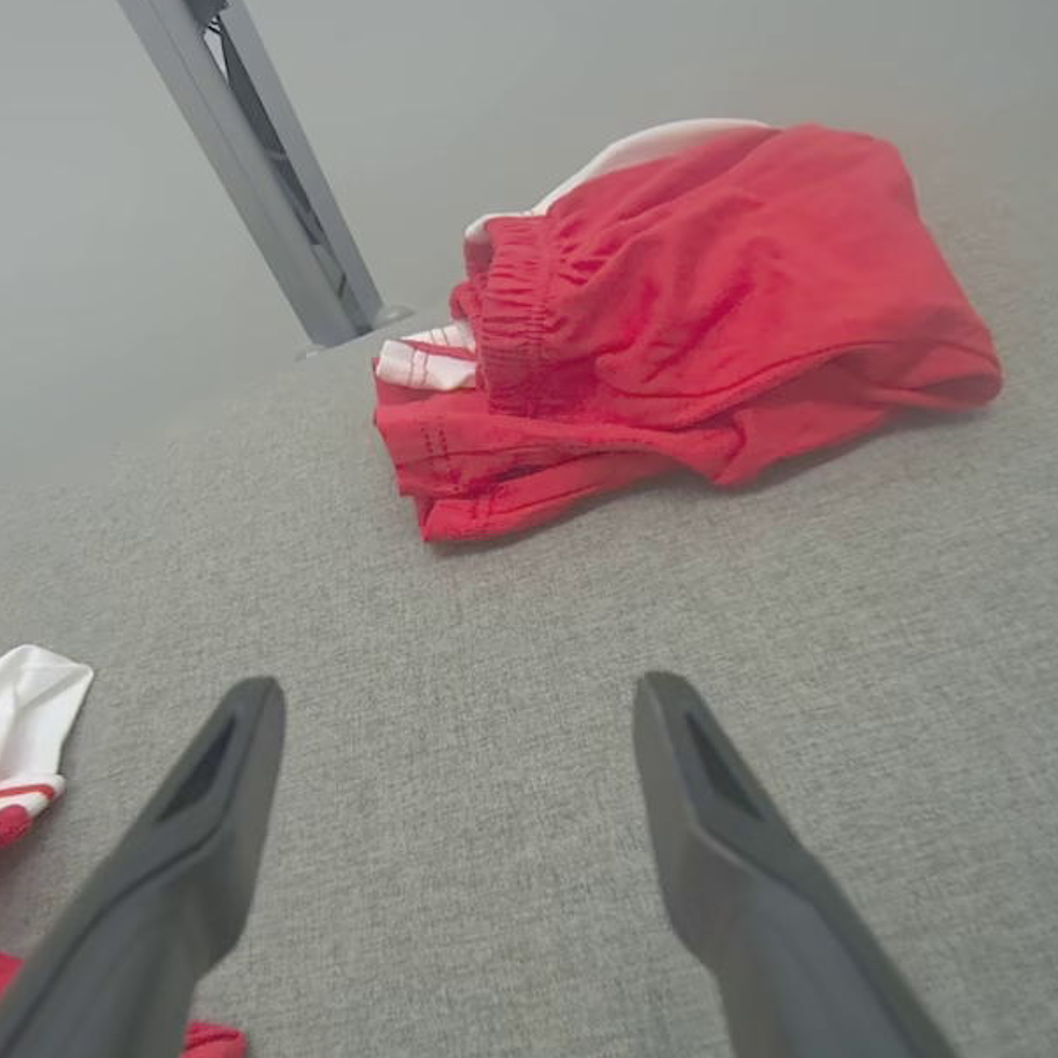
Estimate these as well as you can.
If the red cloth at (717,314) were pushed directly toward the centre of the photo, which way would it move in the image, right or left?
Answer: Left
Which way should the camera turn, right or left, for the red cloth at (717,314) to leave the frame before whatever is at the centre of the current view does?
Answer: Left
